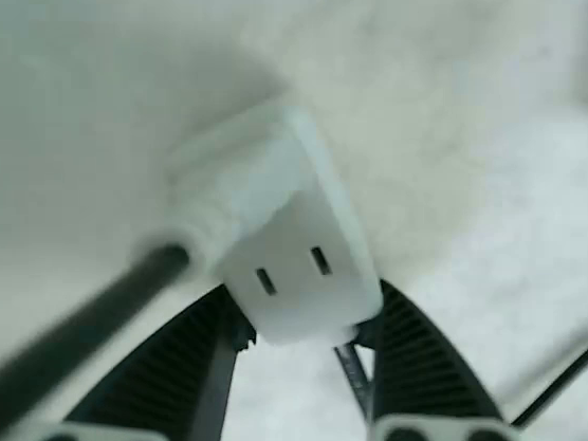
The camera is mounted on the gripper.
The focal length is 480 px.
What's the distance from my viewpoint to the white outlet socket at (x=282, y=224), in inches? About 4.1 in
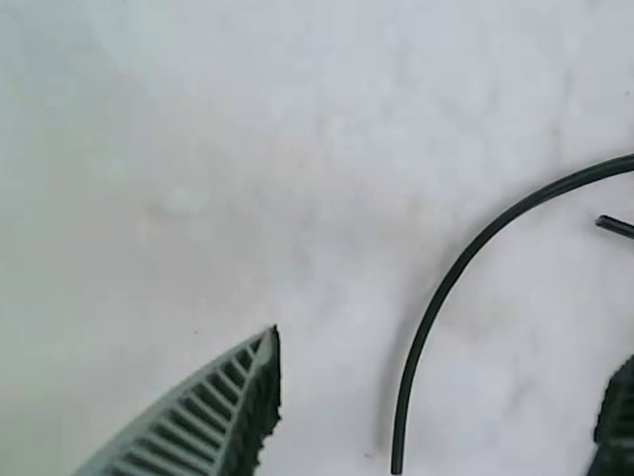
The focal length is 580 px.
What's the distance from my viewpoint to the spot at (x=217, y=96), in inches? About 6.6 in
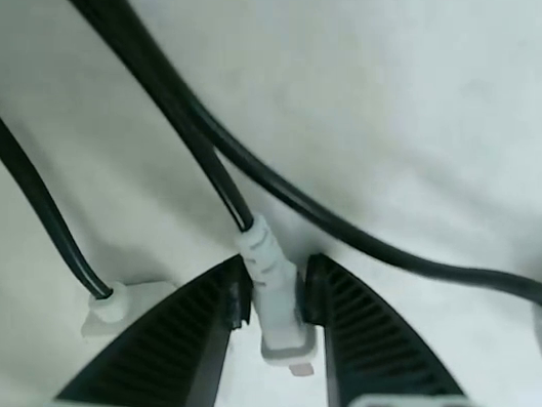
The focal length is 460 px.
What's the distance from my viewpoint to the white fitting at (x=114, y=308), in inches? About 5.1 in
